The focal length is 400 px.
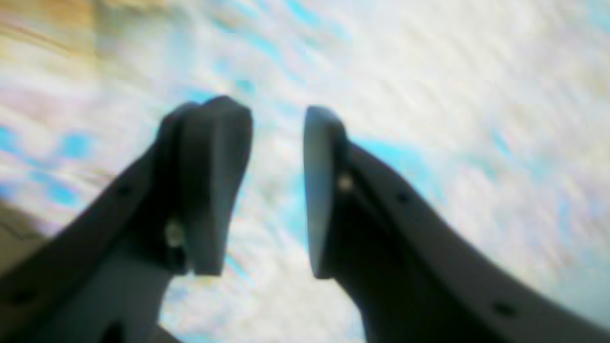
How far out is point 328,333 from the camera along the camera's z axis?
0.326 meters

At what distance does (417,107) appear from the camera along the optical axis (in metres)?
0.226

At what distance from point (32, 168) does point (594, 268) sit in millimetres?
444

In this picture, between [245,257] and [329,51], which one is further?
[245,257]

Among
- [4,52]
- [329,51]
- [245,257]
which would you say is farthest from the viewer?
[245,257]

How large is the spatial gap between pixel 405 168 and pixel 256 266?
0.365 ft

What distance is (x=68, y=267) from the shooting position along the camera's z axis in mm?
60

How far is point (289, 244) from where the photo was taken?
0.258m

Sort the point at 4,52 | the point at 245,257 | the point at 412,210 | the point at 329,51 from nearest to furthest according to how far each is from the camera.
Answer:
the point at 412,210 → the point at 4,52 → the point at 329,51 → the point at 245,257

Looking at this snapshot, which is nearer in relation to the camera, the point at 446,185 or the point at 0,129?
the point at 0,129

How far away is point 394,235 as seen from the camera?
0.075 m

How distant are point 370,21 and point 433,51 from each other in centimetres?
4.1

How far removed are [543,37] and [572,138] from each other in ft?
0.275

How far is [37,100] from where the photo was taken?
0.161m

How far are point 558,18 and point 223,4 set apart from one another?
175 millimetres

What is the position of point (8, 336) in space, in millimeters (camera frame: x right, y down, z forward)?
(-36, 20, 46)

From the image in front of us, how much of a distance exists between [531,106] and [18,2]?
266 mm

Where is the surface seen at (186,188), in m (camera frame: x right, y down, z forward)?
(-0.026, 0.004, 0.085)

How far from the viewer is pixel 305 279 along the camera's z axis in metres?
0.281

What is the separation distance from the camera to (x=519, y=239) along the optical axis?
0.323 metres

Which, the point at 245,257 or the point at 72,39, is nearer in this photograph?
the point at 72,39

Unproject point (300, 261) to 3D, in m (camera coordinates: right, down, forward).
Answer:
(-0.004, 0.059, 0.270)

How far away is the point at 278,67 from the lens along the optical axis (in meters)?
0.187
